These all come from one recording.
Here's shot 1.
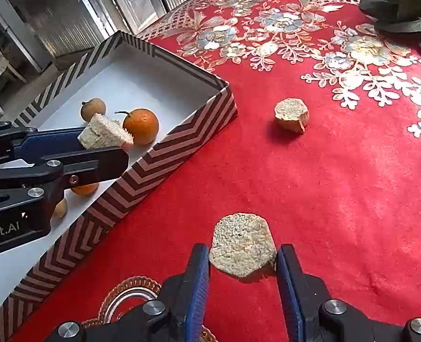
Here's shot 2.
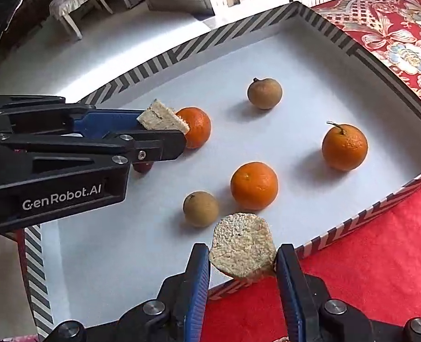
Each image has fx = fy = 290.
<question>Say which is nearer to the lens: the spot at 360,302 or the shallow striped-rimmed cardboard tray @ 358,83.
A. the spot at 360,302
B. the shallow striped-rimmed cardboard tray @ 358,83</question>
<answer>A</answer>
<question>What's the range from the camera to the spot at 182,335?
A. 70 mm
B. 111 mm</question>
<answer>A</answer>
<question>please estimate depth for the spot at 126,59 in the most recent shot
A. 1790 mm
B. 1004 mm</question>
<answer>A</answer>
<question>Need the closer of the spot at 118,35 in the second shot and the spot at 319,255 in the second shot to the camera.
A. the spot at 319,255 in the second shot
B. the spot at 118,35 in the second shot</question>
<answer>A</answer>
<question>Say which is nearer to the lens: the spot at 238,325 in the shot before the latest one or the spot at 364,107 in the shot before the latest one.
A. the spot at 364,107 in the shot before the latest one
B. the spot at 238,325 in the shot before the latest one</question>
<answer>B</answer>
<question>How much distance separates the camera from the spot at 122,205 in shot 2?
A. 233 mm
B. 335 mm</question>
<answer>A</answer>
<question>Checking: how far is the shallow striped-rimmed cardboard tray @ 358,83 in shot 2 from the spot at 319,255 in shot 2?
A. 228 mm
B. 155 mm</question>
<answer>B</answer>
